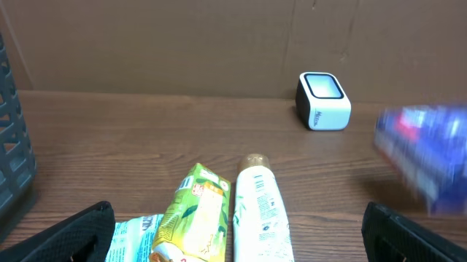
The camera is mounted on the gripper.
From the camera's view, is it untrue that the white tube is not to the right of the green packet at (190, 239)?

yes

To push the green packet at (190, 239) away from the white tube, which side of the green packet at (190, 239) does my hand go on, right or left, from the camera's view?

right

